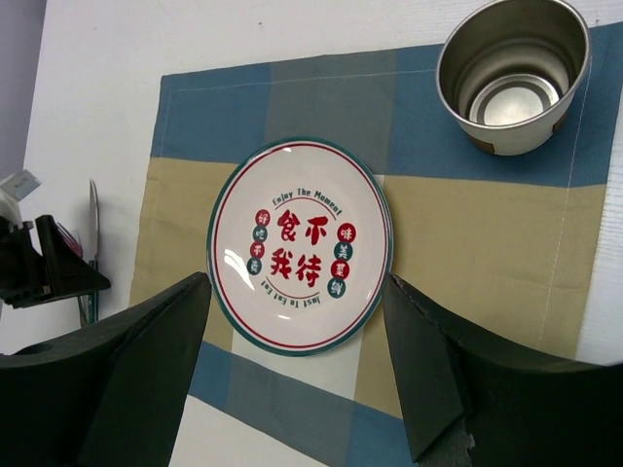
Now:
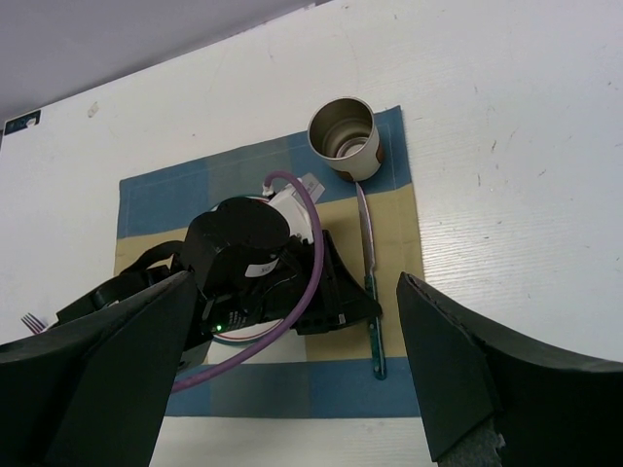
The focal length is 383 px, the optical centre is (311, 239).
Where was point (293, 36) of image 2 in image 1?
out of view
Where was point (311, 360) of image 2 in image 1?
[360, 402]
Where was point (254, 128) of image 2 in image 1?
[349, 27]
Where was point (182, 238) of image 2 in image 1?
[224, 177]
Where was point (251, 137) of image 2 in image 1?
[341, 41]
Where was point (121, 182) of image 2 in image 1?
[162, 78]
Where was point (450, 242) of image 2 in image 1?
out of view
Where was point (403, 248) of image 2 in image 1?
[551, 293]
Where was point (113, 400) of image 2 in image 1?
on the gripper
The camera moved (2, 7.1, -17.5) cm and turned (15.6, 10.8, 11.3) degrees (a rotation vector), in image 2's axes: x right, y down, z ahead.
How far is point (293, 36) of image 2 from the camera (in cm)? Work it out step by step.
Match in image 1: out of view, so can't triangulate
Depth by eye ≈ 58.8 cm
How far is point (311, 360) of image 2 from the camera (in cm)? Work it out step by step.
Match in image 1: (360, 402)
Lens distortion: small
With the camera's turn undone = (360, 402) rotated by (-15.6, -10.8, -11.3) degrees = (337, 532)
Parallax in y = 532 - 360 = 172 px
Pixels from centre = 532 - 239 = 293 px
Depth = (focal length · move down - pixels from centre · move ahead) / parallax = (383 · 7.1 - 293 · (-17.5)) / 172 = (2719.3 - (-5127.5)) / 172 = 7846.8 / 172 = 45.6 cm
